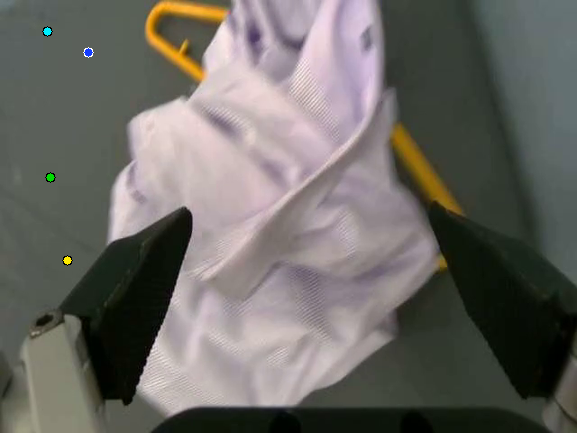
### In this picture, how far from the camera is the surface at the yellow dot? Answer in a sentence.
It's 0.363 m away.

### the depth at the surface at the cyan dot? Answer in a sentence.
I'd say 0.460 m.

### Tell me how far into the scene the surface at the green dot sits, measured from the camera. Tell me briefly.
Roughly 0.392 m.

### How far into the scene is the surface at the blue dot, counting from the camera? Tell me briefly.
0.432 m, roughly.

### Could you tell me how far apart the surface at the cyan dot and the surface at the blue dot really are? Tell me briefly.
Looks like 0.097 m.

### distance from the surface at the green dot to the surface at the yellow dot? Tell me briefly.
roughly 0.097 m

